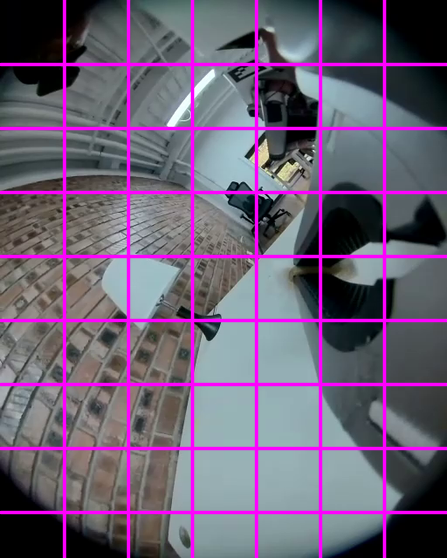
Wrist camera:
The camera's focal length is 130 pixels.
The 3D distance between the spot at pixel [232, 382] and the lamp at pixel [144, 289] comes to 28 cm.
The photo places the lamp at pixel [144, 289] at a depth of 29 cm.
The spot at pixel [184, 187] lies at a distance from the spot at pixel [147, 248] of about 301 cm.
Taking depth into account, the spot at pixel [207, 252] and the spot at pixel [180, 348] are 77 cm apart.
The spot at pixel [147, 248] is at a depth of 66 cm.
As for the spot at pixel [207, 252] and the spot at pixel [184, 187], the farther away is the spot at pixel [184, 187].
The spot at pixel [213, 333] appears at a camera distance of 39 cm.
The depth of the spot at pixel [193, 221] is 138 cm.
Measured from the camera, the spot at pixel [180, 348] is 41 cm away.
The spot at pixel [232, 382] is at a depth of 21 cm.
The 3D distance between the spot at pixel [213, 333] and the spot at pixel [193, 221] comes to 131 cm.
